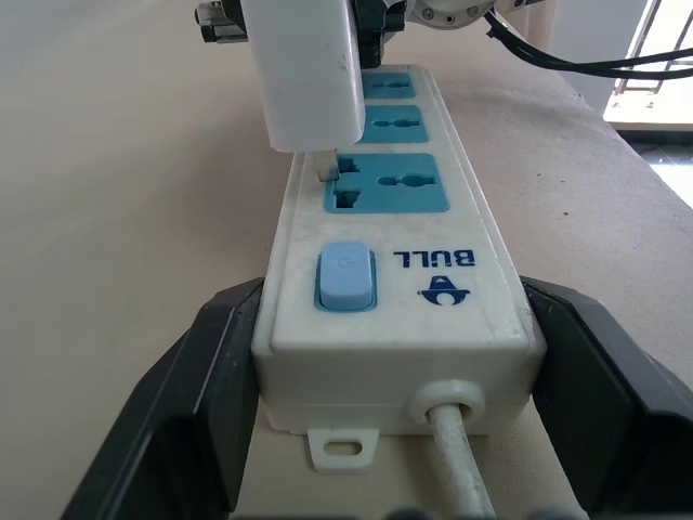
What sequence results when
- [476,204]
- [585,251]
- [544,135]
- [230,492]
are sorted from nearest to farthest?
1. [230,492]
2. [476,204]
3. [585,251]
4. [544,135]

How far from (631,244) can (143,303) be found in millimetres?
174

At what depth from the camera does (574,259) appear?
5.91 inches

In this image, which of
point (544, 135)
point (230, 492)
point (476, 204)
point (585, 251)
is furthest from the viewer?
point (544, 135)

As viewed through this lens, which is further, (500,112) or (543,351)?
(500,112)

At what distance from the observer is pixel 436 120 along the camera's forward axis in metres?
0.155

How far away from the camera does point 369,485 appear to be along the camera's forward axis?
0.094 meters

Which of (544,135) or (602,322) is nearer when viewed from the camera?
(602,322)

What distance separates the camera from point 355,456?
0.094 metres

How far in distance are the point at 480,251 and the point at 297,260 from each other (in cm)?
4.1

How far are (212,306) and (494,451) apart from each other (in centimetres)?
7.1

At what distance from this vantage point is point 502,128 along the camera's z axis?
0.753ft

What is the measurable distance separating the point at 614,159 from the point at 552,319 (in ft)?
0.549

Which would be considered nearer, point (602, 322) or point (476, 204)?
point (602, 322)

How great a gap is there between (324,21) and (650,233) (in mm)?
149

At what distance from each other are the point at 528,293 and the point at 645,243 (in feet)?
0.335

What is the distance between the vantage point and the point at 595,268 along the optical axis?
0.481 feet

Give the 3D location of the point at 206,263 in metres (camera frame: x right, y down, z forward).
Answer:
(-0.050, 0.001, 0.153)

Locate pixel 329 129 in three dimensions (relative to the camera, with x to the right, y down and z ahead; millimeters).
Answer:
(-4, -30, 98)

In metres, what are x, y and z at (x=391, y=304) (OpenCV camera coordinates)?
(0.009, 0.009, 0.086)

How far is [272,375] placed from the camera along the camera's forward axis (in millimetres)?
83

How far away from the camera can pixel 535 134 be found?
224 mm

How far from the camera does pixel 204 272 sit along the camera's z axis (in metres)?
0.149
